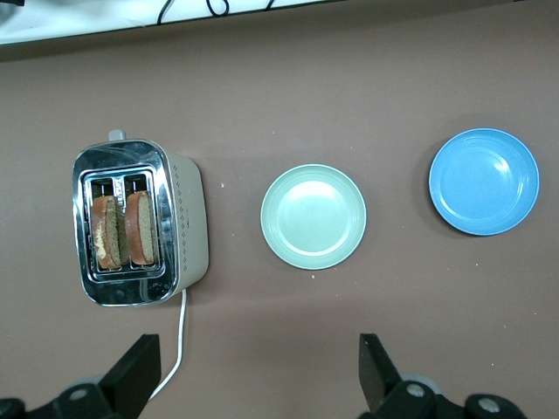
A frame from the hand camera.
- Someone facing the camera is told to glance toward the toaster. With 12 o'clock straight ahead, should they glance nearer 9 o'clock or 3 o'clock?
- 3 o'clock.
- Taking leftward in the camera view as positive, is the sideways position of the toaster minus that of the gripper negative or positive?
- Positive.
